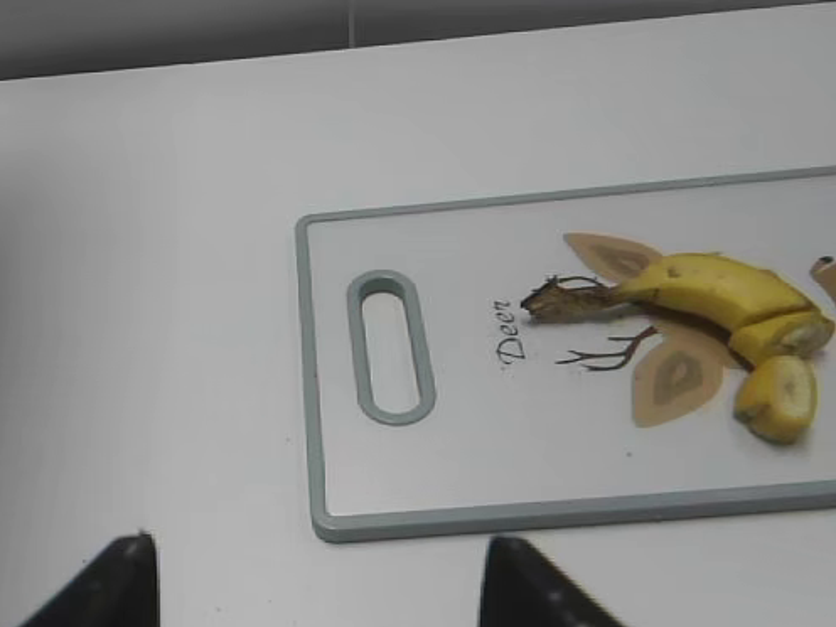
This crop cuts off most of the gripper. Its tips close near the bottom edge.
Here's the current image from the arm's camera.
* **the board at 484,457 horizontal offset from tool tip:** 8 centimetres right.
* **gap fingertips the banana at 707,287:** 37 centimetres.
* **the board at 484,457 distance along gripper axis:** 26 centimetres.
